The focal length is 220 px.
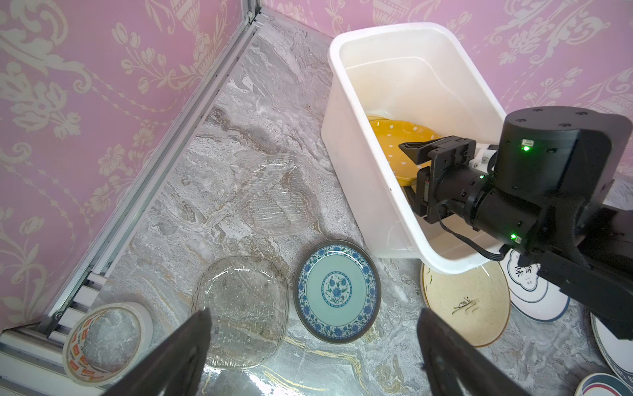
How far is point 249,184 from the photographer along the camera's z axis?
410 mm

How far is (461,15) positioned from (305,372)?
689 millimetres

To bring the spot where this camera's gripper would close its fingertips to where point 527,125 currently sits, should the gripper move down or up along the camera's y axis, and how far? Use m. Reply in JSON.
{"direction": "up", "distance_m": 0.102}

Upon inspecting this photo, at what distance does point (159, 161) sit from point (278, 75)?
0.295 meters

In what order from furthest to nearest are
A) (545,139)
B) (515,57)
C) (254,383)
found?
(515,57), (254,383), (545,139)

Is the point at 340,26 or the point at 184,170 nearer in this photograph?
the point at 184,170

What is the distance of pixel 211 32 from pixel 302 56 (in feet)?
0.663

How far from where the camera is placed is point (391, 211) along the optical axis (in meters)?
0.288

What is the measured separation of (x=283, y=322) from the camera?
1.165ft

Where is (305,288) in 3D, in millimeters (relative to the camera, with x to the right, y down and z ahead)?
(-14, 148, 372)

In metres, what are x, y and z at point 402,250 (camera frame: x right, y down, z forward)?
(0.125, 0.074, 0.313)

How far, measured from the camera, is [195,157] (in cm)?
40.7

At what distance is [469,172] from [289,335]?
333 mm

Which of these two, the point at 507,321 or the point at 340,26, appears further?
the point at 340,26

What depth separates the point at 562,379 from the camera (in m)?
0.410

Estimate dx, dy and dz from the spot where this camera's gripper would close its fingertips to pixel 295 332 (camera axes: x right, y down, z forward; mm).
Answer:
(-28, 155, 261)

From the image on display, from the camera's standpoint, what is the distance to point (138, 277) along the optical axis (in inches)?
13.20

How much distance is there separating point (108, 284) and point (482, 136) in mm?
614

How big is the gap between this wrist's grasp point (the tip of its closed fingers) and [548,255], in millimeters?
213

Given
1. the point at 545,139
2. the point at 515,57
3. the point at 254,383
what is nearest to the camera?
the point at 545,139

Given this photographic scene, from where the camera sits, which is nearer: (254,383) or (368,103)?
(254,383)

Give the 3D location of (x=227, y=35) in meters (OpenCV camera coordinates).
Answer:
(-0.211, -0.361, 0.542)

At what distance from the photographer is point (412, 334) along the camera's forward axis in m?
0.387

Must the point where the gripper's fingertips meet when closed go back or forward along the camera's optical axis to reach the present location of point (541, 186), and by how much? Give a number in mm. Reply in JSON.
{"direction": "forward", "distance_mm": 88}

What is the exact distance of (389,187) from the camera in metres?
0.260

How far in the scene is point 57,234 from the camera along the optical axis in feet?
1.033

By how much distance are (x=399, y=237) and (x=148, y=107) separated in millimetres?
461
